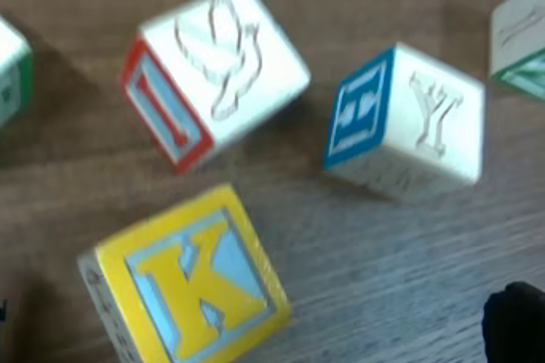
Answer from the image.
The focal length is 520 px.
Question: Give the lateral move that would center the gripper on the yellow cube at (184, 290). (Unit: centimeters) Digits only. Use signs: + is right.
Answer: -1.1

